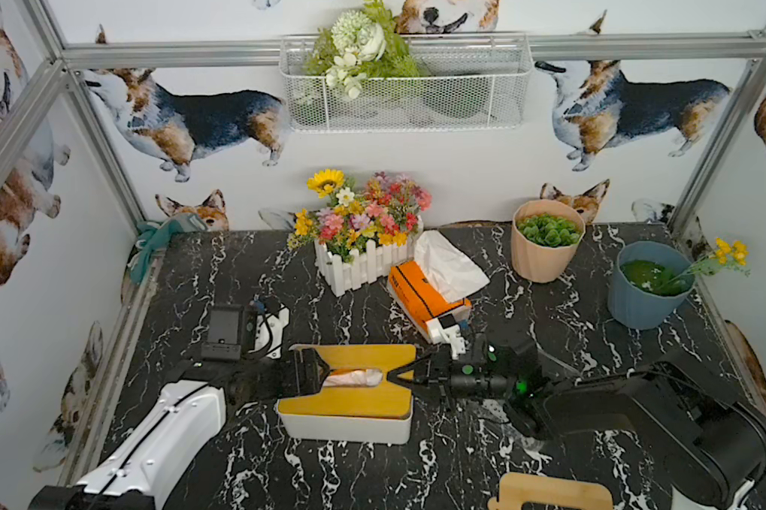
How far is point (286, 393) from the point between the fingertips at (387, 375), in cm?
16.0
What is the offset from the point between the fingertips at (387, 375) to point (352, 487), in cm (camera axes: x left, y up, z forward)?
5.6, -17.8, 2.0
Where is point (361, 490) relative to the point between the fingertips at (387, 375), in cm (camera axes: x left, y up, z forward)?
4.2, -18.4, 2.1
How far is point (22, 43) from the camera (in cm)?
87.7
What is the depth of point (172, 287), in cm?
115.1
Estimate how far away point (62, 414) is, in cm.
95.2
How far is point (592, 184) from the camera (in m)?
1.20
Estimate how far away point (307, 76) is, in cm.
85.6
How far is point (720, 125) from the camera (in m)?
1.08
